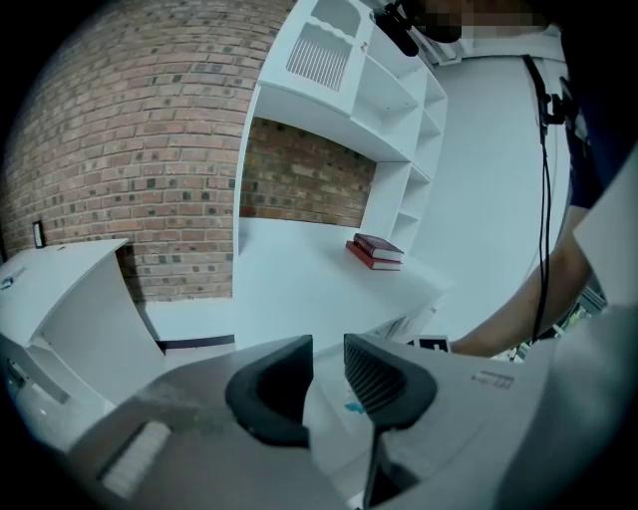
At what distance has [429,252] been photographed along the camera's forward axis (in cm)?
83.1

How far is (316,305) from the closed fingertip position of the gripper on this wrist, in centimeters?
21.6

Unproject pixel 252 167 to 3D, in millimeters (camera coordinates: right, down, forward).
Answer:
(-314, -406, 579)

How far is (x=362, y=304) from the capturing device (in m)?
0.36

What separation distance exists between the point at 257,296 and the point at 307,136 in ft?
2.45

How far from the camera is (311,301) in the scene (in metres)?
0.33

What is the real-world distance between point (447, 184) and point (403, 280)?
68.4 cm

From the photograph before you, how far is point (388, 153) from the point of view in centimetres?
60.3

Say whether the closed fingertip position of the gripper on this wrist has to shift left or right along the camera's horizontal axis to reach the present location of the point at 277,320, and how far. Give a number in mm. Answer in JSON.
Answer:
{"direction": "left", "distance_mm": 90}

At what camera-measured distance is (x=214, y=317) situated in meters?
0.68

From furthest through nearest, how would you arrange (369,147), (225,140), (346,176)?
(346,176)
(369,147)
(225,140)

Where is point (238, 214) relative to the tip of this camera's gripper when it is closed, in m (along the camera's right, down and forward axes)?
(-0.246, -0.177, 0.276)

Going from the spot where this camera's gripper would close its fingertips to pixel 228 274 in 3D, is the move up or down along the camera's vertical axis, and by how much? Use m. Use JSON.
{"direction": "down", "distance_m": 0.036}

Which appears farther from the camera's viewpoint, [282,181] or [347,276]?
[282,181]

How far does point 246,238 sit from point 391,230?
2.313ft

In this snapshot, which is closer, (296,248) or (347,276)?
(347,276)

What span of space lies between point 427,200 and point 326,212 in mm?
630

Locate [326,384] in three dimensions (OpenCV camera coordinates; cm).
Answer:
(1.0, 33.1, 32.2)

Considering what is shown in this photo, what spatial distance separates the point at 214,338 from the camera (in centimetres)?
61.6

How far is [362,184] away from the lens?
885mm

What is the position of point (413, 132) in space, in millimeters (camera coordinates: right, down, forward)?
(445, -618, 545)

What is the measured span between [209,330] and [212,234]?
0.48 m

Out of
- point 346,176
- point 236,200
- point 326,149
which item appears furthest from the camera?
point 346,176

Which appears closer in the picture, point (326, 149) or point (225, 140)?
point (225, 140)

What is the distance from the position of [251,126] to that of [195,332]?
999 mm

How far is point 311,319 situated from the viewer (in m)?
0.28

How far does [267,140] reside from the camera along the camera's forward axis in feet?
1.81
